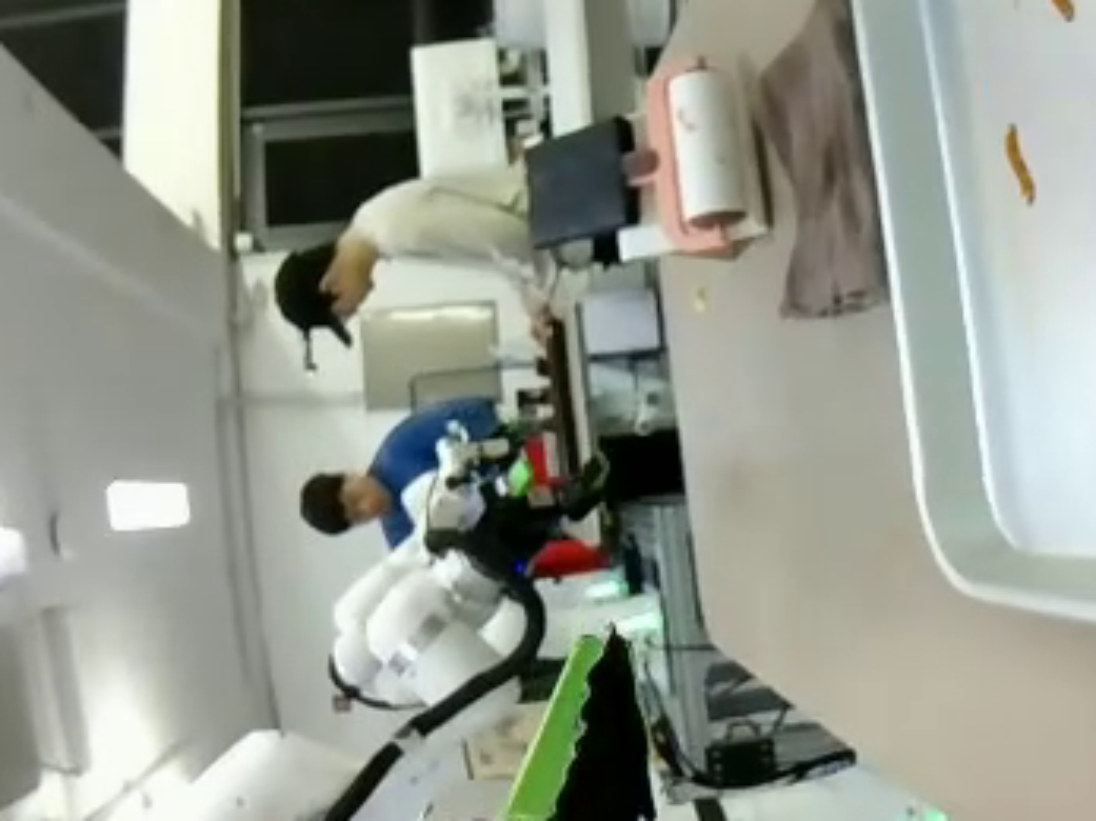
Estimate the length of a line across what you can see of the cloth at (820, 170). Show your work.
True span ≈ 16.1 cm
Edge pixels: (803, 28), (837, 313)
Span in the image = √((837 − 803)² + (313 − 28)²) = 287 px
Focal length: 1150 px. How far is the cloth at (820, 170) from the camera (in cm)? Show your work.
Depth = focal length × true span ÷ span in the image = 1150 × 16.1 ÷ 287 = 64.5 cm
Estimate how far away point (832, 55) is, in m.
0.587
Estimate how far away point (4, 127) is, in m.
3.294
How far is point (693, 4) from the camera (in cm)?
94.2
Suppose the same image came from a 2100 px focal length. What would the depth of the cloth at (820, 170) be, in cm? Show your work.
Depth = focal length × true span ÷ span in the image = 2100 × 16.1 ÷ 287 = 117.8 cm
